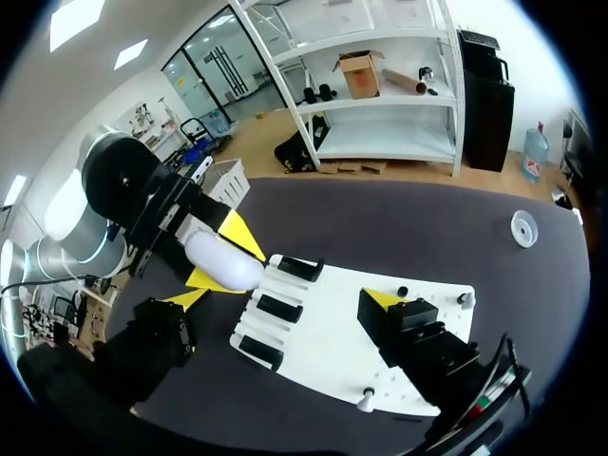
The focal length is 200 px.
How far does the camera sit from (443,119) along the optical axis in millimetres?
1160

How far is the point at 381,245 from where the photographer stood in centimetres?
25.7

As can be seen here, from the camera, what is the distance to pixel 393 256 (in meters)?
0.239

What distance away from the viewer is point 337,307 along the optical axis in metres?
0.225

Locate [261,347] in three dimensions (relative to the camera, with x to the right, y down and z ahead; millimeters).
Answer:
(-36, 149, 204)

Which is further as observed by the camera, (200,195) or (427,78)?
(427,78)

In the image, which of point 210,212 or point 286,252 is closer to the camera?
point 210,212

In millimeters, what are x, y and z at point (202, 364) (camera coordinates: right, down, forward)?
(-141, 225, 234)

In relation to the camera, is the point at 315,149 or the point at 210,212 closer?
the point at 210,212

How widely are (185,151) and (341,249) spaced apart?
406.0 centimetres

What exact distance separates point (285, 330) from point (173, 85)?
16.029 feet

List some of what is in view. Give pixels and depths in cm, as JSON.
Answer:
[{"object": "white board", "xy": [332, 356], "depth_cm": 18.8}, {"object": "case", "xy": [224, 267], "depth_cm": 11.3}]

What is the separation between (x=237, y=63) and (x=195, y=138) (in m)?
1.529

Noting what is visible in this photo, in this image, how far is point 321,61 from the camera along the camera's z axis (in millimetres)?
1195

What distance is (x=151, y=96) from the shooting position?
272.5 cm

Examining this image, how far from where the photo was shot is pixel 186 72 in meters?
2.733

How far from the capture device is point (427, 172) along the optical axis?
46.77 inches

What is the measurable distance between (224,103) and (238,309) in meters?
4.075
